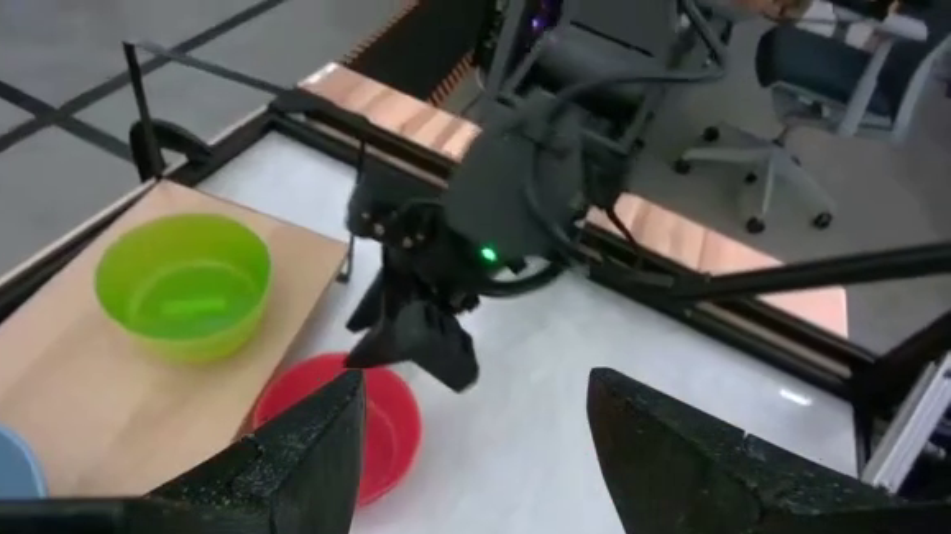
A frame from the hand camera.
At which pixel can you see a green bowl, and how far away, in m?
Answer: (183, 288), 0.424 m
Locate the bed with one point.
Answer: Bed not visible.
